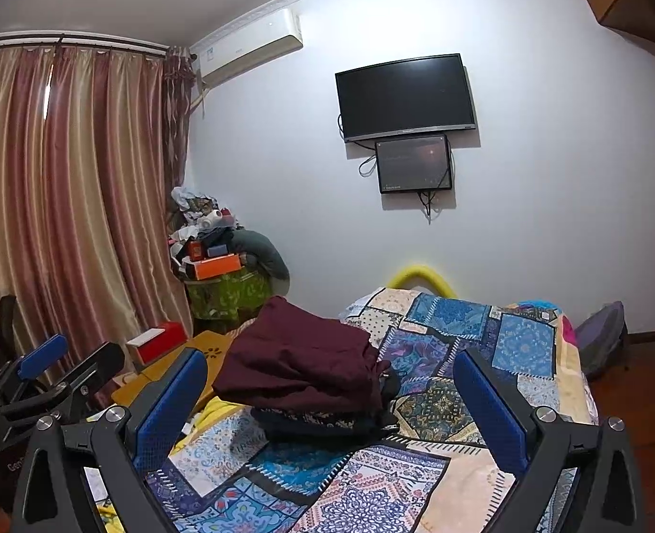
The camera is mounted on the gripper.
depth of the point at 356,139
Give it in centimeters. 152
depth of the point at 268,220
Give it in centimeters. 197
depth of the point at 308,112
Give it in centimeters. 165
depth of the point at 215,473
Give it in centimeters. 46
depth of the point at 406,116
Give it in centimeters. 137
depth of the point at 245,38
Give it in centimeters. 153
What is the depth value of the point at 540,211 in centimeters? 126
